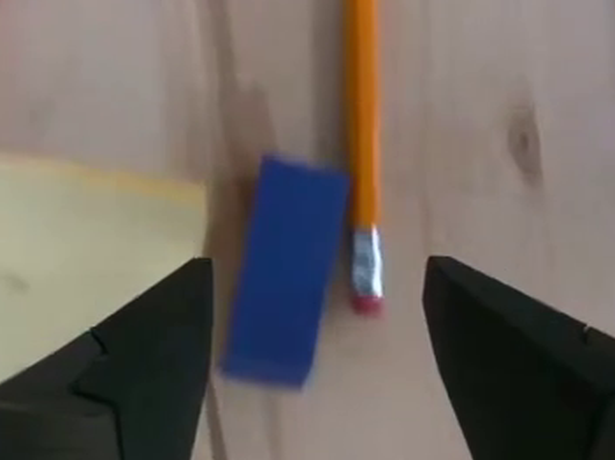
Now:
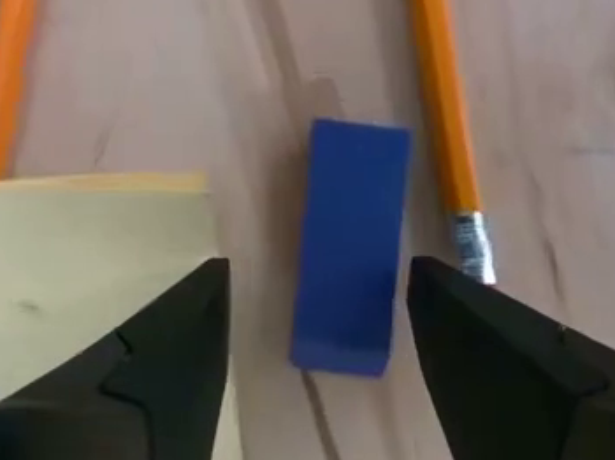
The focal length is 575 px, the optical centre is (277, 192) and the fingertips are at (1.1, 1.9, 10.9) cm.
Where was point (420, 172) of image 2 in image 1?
[344, 203]
